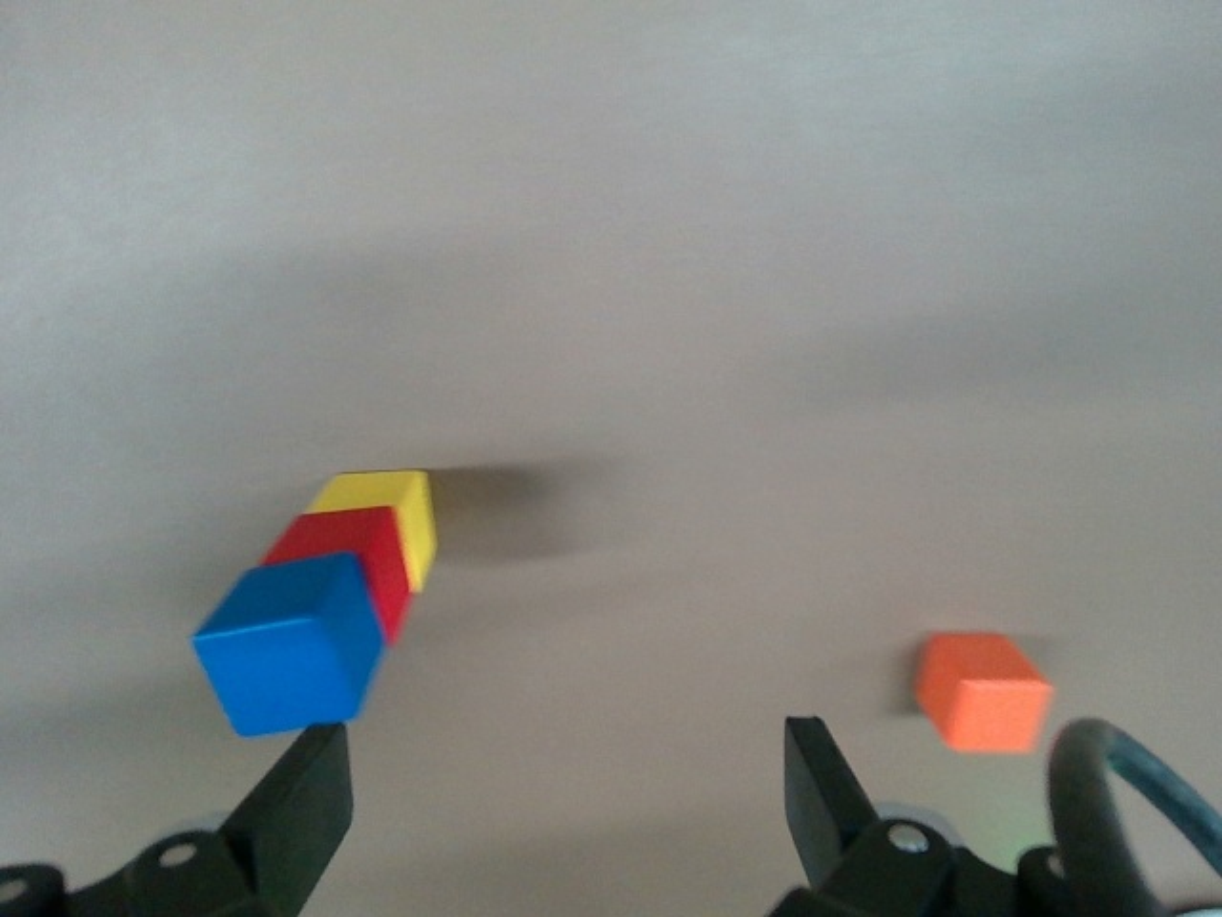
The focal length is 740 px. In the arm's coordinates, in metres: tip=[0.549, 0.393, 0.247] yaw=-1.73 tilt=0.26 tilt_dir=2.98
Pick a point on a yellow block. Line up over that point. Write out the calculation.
Yellow block: at (401, 491)
Spot straight below the gripper: (589, 403)
Error right in the image ≈ -0.096 m
Error up in the image ≈ -0.036 m
Image right, in the arm's axes = (cos(yaw), sin(yaw)) = (cos(-1.73), sin(-1.73)) = (-0.159, -0.987)
Image up, in the arm's axes = (-sin(yaw), cos(yaw)) = (0.987, -0.159)
Move = error right · image right + error up · image up = -0.096 · (-0.159, -0.987) + (-0.036) · (0.987, -0.159) = (-0.020, 0.100) m
Goal = tip + move = (0.549, 0.393) + (-0.020, 0.100) = (0.529, 0.493) m
Length of the move = √((-0.020)² + 0.100²) = 0.102 m
Already lined up (within 0.02 m)? 0.102 ≥ 0.02, so no
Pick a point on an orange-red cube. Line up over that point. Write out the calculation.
Orange-red cube: at (982, 692)
Spot straight below the gripper: (589, 403)
Error right in the image ≈ 0.220 m
Error up in the image ≈ -0.163 m
Image right, in the arm's axes = (cos(yaw), sin(yaw)) = (cos(-1.73), sin(-1.73)) = (-0.159, -0.987)
Image up, in the arm's axes = (-sin(yaw), cos(yaw)) = (0.987, -0.159)
Move = error right · image right + error up · image up = 0.220 · (-0.159, -0.987) + (-0.163) · (0.987, -0.159) = (-0.196, -0.191) m
Goal = tip + move = (0.549, 0.393) + (-0.196, -0.191) = (0.353, 0.202) m
Length of the move = √((-0.196)² + (-0.191)²) = 0.274 m
Already lined up (within 0.02 m)? 0.274 ≥ 0.02, so no
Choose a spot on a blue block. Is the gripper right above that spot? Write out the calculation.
Blue block: at (291, 644)
Spot straight below the gripper: (589, 403)
Error right in the image ≈ -0.108 m
Error up in the image ≈ -0.044 m
Image right, in the arm's axes = (cos(yaw), sin(yaw)) = (cos(-1.73), sin(-1.73)) = (-0.159, -0.987)
Image up, in the arm's axes = (-sin(yaw), cos(yaw)) = (0.987, -0.159)
Move = error right · image right + error up · image up = -0.108 · (-0.159, -0.987) + (-0.044) · (0.987, -0.159) = (-0.026, 0.114) m
Goal = tip + move = (0.549, 0.393) + (-0.026, 0.114) = (0.523, 0.507) m
Length of the move = √((-0.026)² + 0.114²) = 0.117 m
Lined up (within 0.02 m)? 0.117 ≥ 0.02, so no
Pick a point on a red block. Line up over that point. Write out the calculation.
Red block: at (367, 533)
Spot straight below the gripper: (589, 403)
Error right in the image ≈ -0.099 m
Error up in the image ≈ -0.034 m
Image right, in the arm's axes = (cos(yaw), sin(yaw)) = (cos(-1.73), sin(-1.73)) = (-0.159, -0.987)
Image up, in the arm's axes = (-sin(yaw), cos(yaw)) = (0.987, -0.159)
Move = error right · image right + error up · image up = -0.099 · (-0.159, -0.987) + (-0.034) · (0.987, -0.159) = (-0.018, 0.103) m
Goal = tip + move = (0.549, 0.393) + (-0.018, 0.103) = (0.531, 0.496) m
Length of the move = √((-0.018)² + 0.103²) = 0.105 m
Already lined up (within 0.02 m)? 0.105 ≥ 0.02, so no
